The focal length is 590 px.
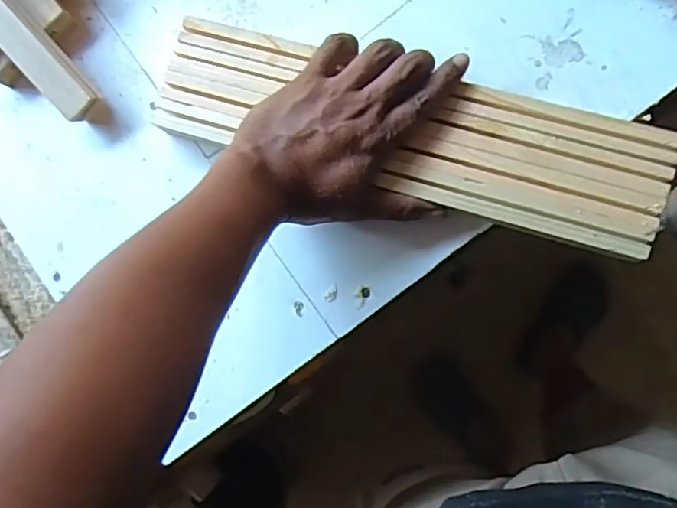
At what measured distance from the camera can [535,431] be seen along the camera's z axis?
3.175 ft

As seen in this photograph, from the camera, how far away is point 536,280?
1233 mm

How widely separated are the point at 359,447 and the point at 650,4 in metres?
1.006

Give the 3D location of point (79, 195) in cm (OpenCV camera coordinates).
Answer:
(-19.7, -4.4, 45.1)

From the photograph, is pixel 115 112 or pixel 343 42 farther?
pixel 115 112

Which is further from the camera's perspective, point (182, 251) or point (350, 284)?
point (350, 284)

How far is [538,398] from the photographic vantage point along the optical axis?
0.971 metres

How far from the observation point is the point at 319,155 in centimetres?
37.0

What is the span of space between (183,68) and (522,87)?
0.236 metres

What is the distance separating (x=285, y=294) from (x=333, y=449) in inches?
34.38

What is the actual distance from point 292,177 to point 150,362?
6.88 inches

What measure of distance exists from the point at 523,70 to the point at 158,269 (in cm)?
29.6

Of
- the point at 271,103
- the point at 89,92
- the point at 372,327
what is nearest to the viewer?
the point at 271,103

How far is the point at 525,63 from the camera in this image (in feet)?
1.360

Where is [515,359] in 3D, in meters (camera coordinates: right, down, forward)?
(0.368, 0.219, 1.235)

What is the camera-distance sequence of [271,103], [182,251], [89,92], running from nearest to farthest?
[182,251], [271,103], [89,92]

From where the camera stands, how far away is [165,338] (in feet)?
0.764

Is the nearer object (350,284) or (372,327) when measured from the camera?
(350,284)

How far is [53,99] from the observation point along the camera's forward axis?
42.8 centimetres

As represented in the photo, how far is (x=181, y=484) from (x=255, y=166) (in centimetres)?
80.4

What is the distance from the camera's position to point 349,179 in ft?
1.223

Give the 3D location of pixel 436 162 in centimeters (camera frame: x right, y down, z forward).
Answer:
(6.5, -6.0, 39.2)

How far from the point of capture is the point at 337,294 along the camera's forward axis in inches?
16.63
